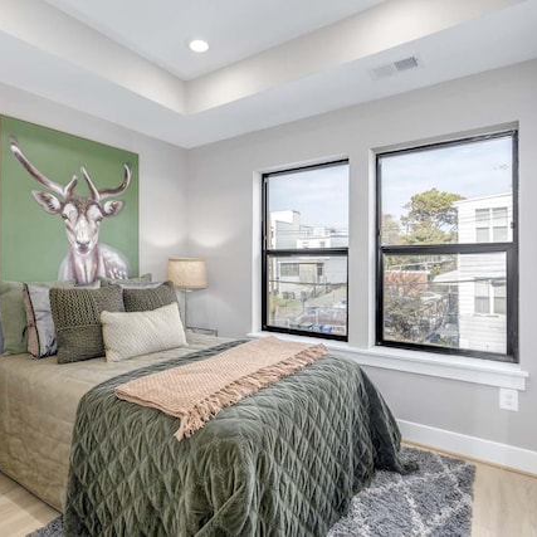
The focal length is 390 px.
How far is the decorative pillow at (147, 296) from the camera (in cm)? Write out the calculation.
Opposite edges: (123, 301), (176, 292)
Real span: about 36.6 cm
Span in pixels = sqrt((176 - 123)^2 + (301 - 292)^2) = 54 px
Distance = focal length * real span / span in pixels = 390 * 36.6 / 54 = 264.3 cm
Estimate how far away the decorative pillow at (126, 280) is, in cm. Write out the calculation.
Opposite edges: (100, 283), (151, 279)
Real span: about 38.7 cm
Span in pixels = sqrt((151 - 100)^2 + (283 - 279)^2) = 51 px
Distance = focal length * real span / span in pixels = 390 * 38.7 / 51 = 295.9 cm
